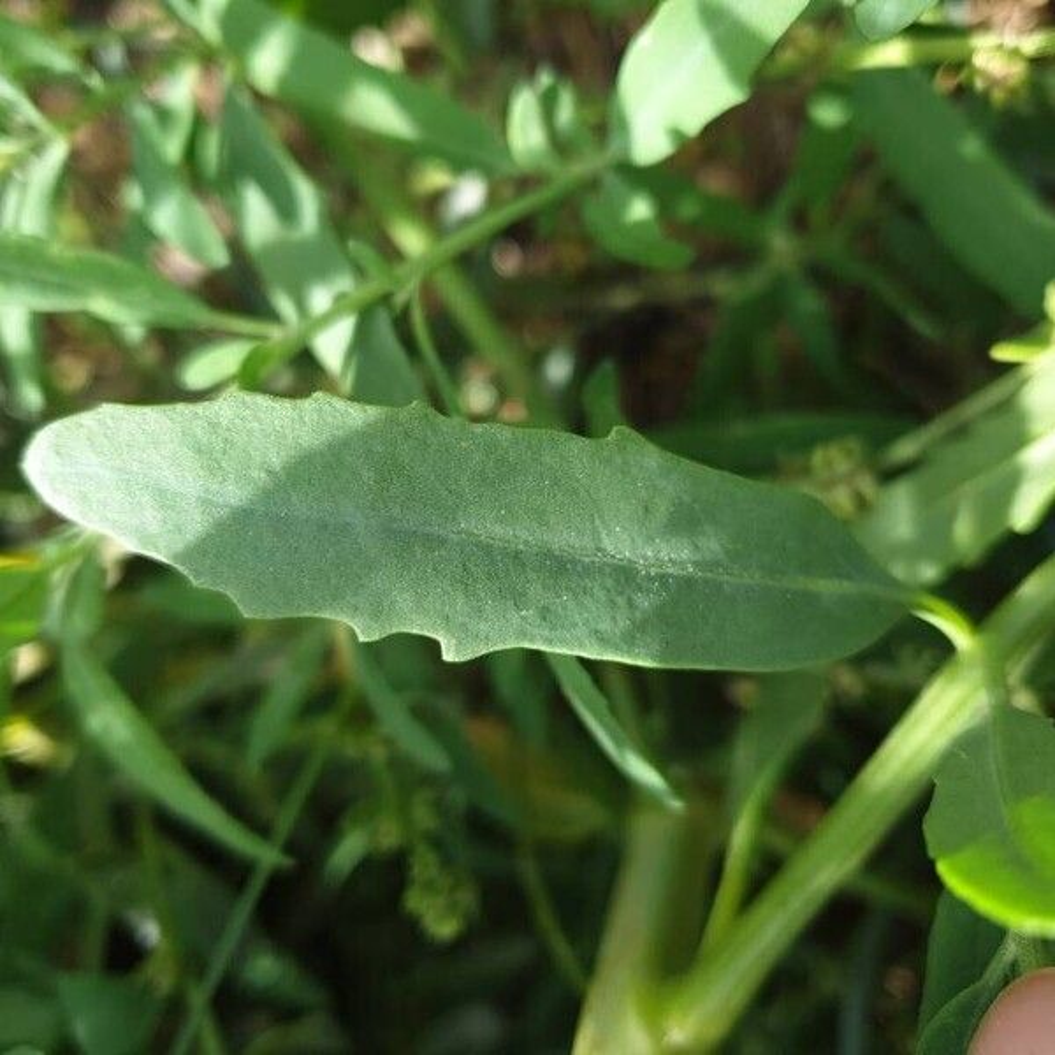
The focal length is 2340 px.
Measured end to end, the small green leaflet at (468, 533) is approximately 4.8 centimetres.
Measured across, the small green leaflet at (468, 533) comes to 1.2 centimetres.
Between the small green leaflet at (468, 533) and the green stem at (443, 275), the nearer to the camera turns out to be the small green leaflet.
